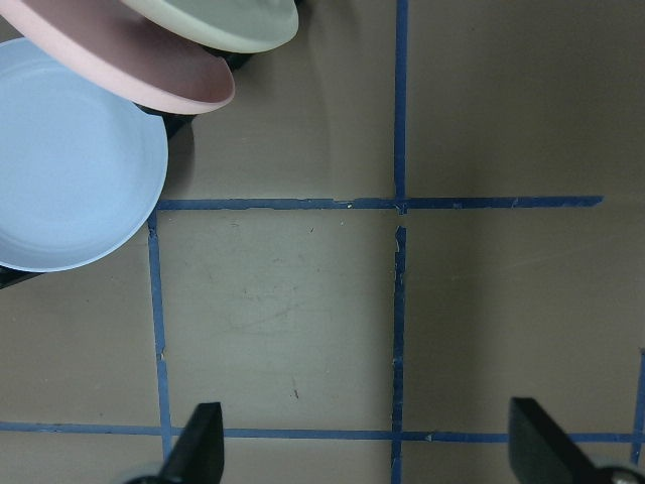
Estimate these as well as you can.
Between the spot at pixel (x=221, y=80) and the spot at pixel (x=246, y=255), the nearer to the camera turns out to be the spot at pixel (x=221, y=80).
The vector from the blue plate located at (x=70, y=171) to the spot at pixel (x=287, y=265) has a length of 0.217 m.
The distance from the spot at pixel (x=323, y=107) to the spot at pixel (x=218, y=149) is 0.106 m.
